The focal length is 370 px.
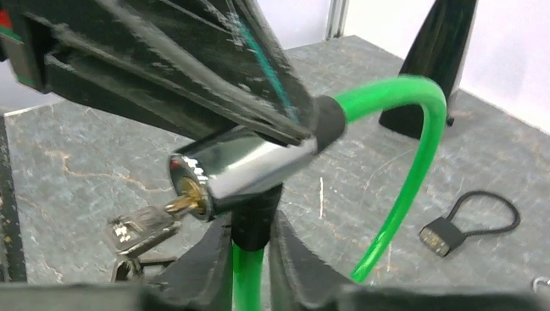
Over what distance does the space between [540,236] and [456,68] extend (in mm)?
222

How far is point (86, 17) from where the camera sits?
0.086m

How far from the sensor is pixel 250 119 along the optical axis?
0.331ft

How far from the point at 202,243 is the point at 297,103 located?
0.158 feet

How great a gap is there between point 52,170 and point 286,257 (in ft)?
1.462

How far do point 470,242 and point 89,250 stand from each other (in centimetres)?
39.7

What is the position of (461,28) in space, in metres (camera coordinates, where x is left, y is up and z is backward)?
(-0.226, 0.154, -0.463)

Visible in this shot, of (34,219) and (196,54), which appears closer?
(196,54)

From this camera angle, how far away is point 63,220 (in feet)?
1.243

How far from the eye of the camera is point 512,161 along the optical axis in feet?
1.683

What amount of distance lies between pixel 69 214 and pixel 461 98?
0.619 m

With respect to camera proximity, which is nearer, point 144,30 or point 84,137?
point 144,30

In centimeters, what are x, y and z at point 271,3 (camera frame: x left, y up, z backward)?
(0.9, 31.1, -76.9)

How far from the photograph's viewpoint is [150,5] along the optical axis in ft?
0.303

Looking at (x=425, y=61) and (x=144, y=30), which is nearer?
(x=144, y=30)

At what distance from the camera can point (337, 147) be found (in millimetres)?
511

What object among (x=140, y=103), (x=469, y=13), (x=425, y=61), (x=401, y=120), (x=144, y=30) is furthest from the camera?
(x=401, y=120)

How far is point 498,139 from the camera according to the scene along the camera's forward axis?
553 mm

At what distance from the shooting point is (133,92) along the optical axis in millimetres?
109

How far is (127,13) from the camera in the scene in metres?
0.084

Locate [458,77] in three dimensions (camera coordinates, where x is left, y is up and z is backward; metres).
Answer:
(-0.240, 0.102, -0.500)

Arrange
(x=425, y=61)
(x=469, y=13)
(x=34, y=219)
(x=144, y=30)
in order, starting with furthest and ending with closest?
(x=425, y=61) → (x=469, y=13) → (x=34, y=219) → (x=144, y=30)

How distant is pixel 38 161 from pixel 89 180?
0.084 m
